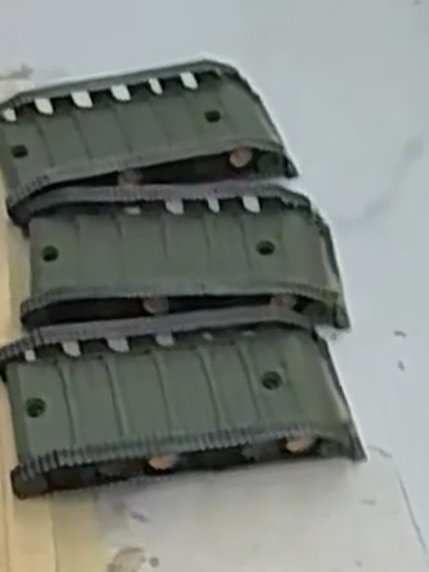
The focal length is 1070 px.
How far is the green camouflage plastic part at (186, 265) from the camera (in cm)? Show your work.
Endpoints: (26, 254), (336, 254)
Physical span ≈ 9.4 cm
Apparent span = 336 - 26 = 310 px
Depth = focal length * physical span / apparent span = 1070 * 9.4 / 310 = 32.4 cm
